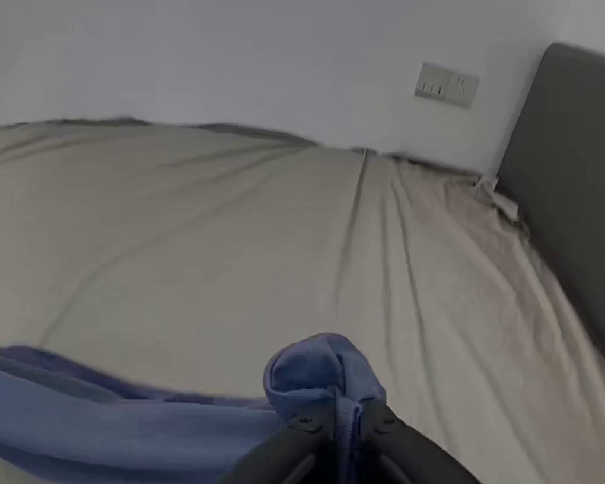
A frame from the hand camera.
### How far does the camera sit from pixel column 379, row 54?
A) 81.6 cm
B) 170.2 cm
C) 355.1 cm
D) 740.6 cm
A)

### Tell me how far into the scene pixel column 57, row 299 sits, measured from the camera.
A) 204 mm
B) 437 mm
B)

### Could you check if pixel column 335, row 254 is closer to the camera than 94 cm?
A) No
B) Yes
B)

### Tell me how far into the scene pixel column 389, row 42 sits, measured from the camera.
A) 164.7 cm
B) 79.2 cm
B)

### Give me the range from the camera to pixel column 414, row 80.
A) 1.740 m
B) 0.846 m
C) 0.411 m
B)

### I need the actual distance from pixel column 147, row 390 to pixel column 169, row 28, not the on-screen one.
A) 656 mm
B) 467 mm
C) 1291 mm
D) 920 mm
D)

